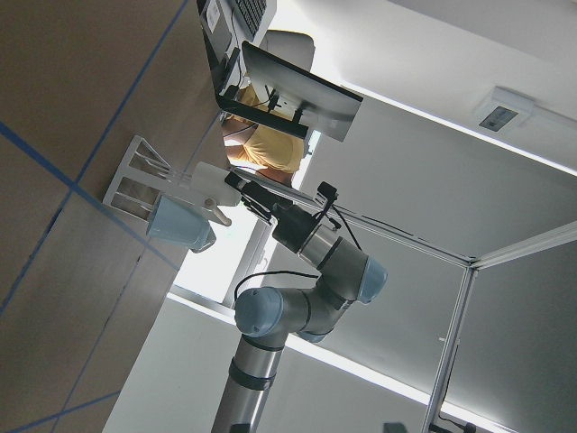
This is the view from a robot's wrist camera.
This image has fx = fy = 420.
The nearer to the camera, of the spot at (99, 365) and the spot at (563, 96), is the spot at (99, 365).
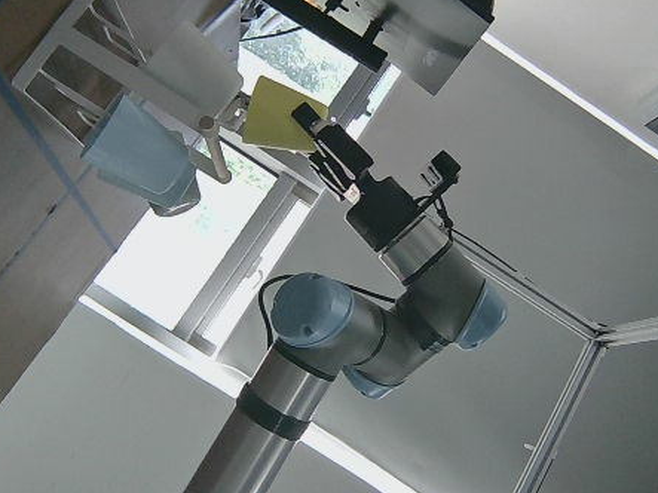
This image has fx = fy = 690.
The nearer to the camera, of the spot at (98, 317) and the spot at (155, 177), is the spot at (155, 177).
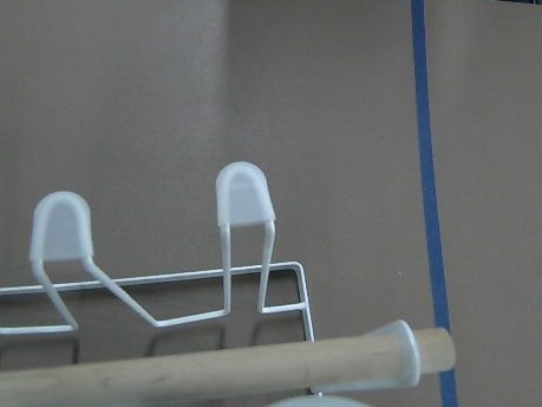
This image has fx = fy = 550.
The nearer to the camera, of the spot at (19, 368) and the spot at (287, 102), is the spot at (19, 368).
